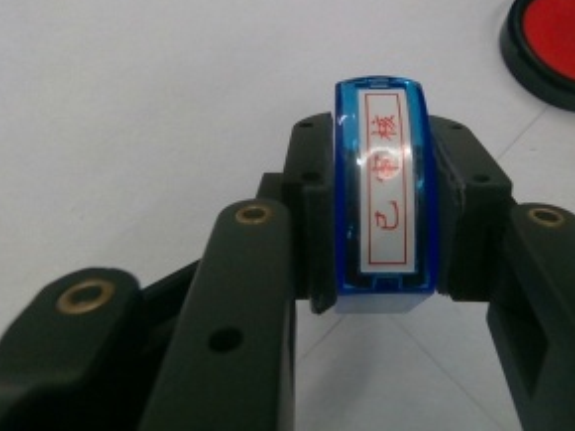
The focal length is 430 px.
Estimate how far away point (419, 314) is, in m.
0.152
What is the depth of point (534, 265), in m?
0.069
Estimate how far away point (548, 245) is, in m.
0.072
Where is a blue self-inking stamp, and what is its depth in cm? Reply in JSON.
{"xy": [385, 205], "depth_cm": 9.7}
